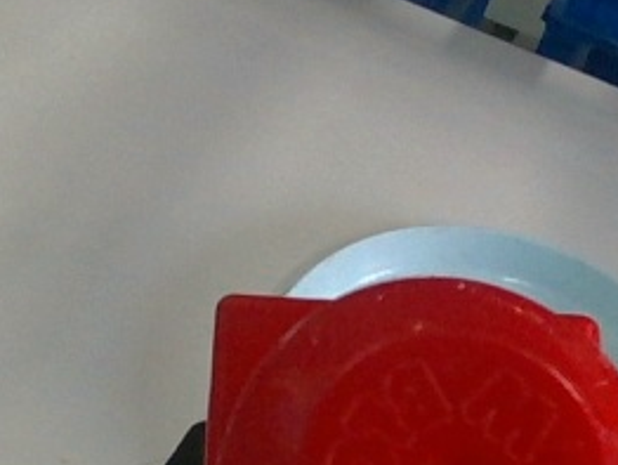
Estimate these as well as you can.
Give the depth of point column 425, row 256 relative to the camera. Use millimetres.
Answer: 390 millimetres
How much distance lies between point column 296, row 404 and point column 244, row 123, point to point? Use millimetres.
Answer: 383 millimetres
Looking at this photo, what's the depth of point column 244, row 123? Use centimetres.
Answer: 44.4 centimetres
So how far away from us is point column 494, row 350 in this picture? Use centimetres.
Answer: 6.7 centimetres
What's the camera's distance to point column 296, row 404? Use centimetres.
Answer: 6.8 centimetres
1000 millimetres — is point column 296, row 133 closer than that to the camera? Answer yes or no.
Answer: yes
